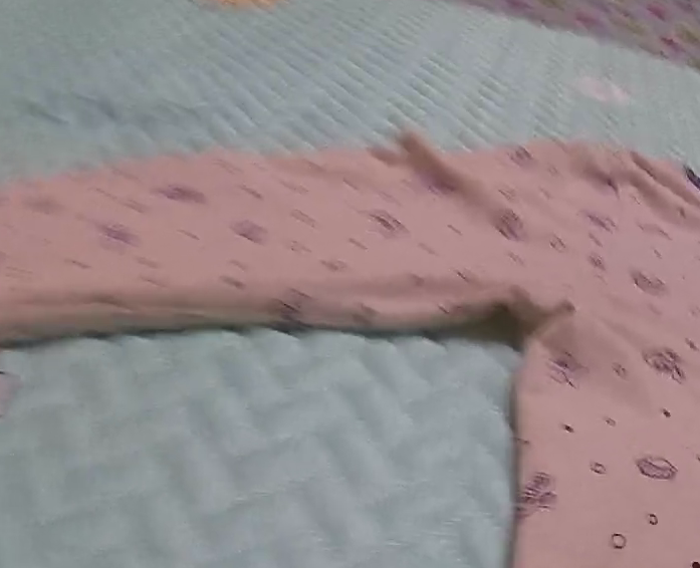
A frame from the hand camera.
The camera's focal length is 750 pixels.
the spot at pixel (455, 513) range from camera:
192 millimetres
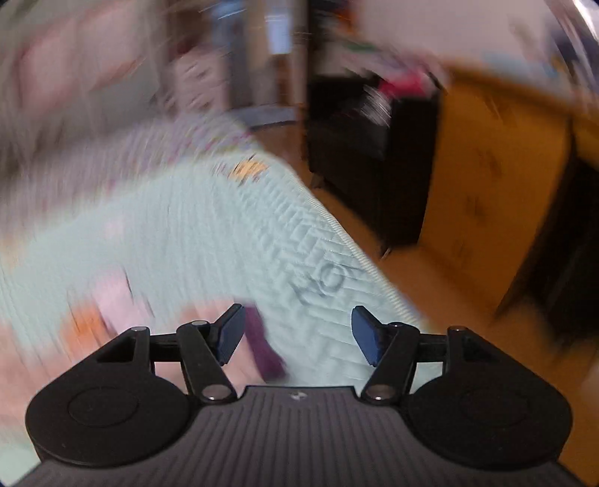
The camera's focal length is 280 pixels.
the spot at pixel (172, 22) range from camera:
1322 millimetres
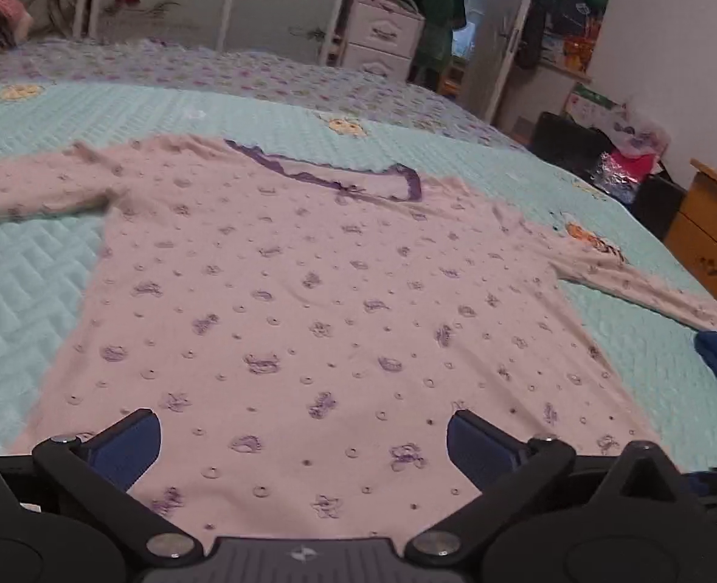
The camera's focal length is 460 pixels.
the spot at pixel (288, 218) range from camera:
373 millimetres
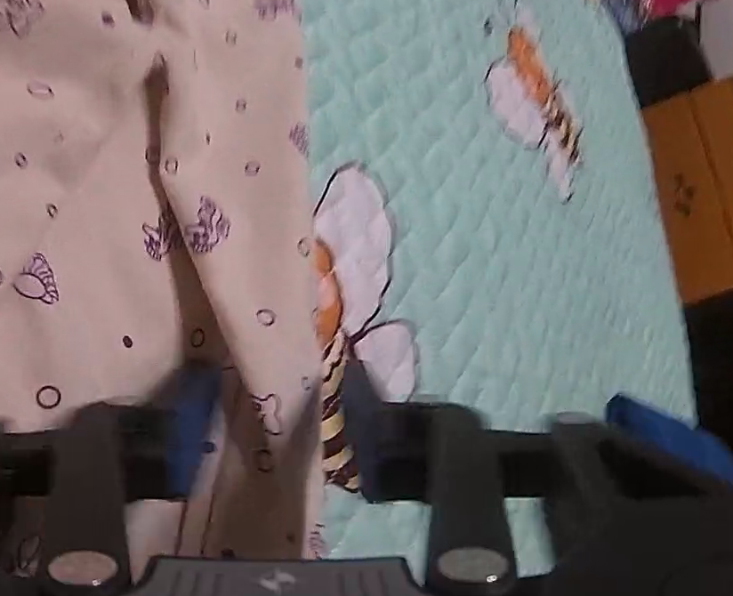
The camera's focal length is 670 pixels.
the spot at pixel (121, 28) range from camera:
148 millimetres
